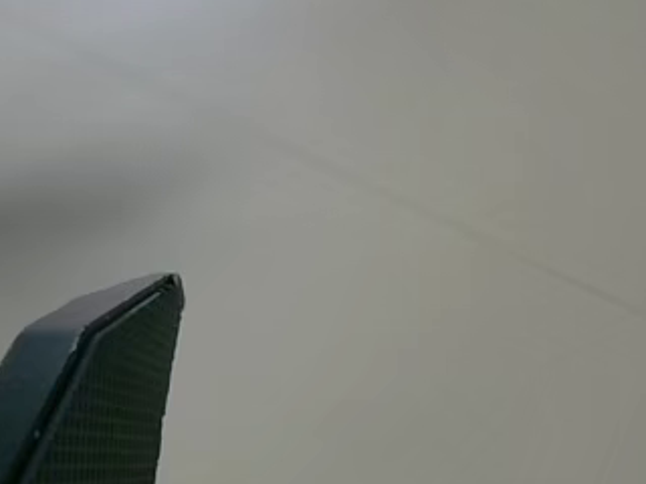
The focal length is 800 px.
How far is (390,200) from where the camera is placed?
394mm

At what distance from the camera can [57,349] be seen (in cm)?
7.5

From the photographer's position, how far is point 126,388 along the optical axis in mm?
82

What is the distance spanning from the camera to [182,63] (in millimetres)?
499

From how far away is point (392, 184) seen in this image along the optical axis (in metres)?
0.404

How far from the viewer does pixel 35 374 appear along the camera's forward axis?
0.072m

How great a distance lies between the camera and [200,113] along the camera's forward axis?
45.8 centimetres

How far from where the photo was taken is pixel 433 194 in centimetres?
39.7

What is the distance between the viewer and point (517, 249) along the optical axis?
0.367 meters
